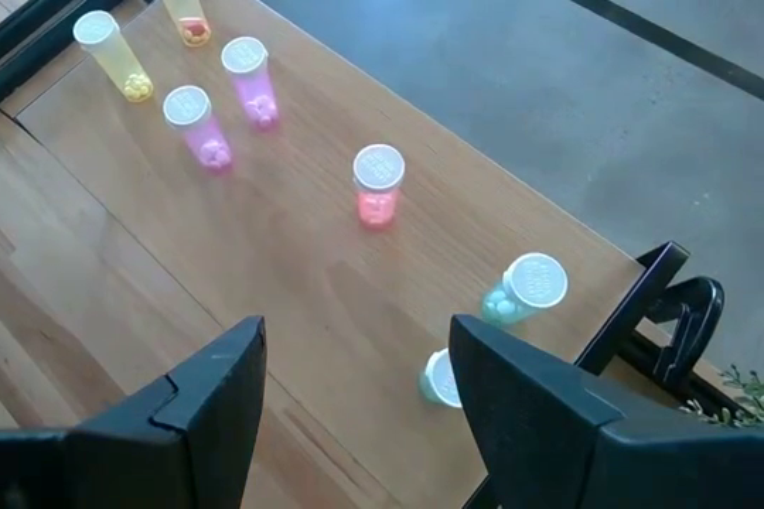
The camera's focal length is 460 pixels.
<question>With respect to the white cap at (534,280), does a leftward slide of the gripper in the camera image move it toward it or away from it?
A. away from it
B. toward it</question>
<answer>A.</answer>
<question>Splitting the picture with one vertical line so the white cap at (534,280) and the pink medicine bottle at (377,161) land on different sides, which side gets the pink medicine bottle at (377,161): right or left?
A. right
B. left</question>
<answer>B.</answer>
